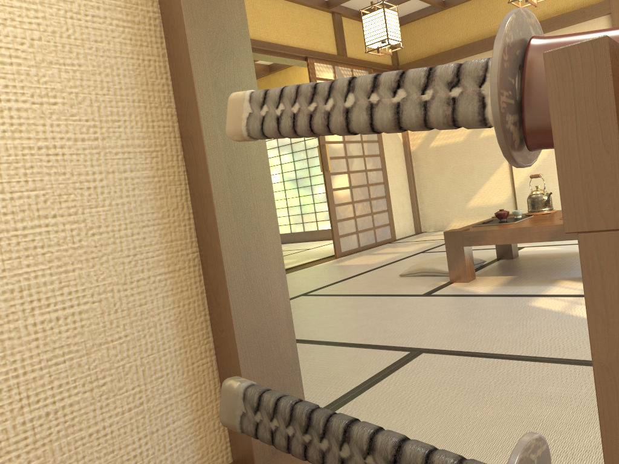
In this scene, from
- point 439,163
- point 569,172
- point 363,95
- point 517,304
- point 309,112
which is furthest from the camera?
point 439,163

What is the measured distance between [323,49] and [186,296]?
224 inches

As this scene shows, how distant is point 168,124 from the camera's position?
1159 mm

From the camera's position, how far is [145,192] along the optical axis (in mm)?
1102

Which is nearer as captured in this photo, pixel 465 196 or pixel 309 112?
pixel 309 112

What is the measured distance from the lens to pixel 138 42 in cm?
111

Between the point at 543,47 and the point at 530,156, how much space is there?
6 centimetres

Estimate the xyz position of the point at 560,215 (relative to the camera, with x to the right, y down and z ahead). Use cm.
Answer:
(170, -11, 364)

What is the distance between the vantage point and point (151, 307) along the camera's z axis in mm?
1092

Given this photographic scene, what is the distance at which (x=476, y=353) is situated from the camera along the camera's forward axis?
6.94 feet

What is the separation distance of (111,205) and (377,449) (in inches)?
32.0

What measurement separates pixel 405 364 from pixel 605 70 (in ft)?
6.69

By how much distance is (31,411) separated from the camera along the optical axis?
2.96ft

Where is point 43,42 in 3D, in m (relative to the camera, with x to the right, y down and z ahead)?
(-0.48, -0.34, 0.97)

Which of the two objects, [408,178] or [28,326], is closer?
[28,326]

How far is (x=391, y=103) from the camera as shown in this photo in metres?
0.34

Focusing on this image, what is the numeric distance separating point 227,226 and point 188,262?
0.12 m

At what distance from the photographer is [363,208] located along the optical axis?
6.55m

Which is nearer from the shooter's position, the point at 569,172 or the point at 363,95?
the point at 569,172

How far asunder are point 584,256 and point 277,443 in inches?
13.3

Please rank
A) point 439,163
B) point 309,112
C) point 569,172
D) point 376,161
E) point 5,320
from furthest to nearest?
point 439,163 → point 376,161 → point 5,320 → point 309,112 → point 569,172

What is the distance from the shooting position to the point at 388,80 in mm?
343

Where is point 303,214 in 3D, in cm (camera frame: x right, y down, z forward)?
(-11, -30, 907)
